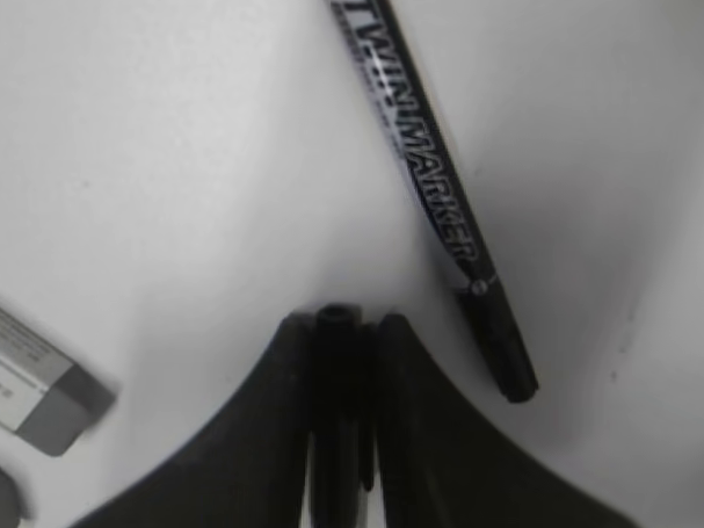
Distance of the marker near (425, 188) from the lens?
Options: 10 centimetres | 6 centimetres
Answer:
10 centimetres
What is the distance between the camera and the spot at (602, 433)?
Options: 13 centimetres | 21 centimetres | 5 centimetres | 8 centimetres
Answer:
13 centimetres
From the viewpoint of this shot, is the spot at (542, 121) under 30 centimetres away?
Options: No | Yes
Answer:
Yes
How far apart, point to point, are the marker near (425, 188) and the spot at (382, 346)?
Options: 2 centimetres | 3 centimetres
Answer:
3 centimetres
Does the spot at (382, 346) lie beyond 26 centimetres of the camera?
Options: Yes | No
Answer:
No
